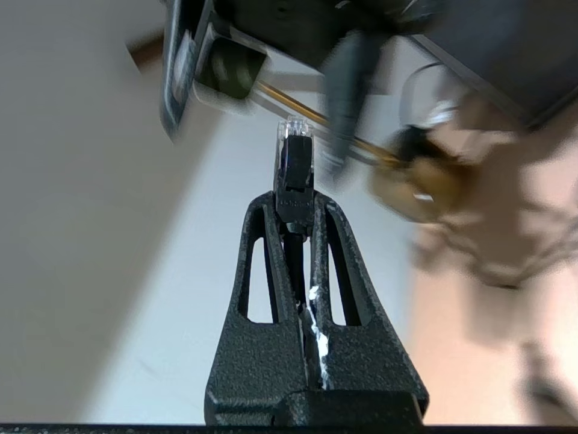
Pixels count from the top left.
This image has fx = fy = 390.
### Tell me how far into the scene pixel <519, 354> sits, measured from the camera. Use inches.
roughly 17.3 inches

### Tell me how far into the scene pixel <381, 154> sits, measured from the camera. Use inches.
roughly 25.4 inches

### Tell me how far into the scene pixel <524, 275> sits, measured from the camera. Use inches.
roughly 18.9 inches

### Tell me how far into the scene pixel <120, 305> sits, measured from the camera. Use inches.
roughly 16.5 inches

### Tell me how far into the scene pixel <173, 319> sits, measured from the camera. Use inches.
roughly 17.4 inches

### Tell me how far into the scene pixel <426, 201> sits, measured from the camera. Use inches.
roughly 24.9 inches

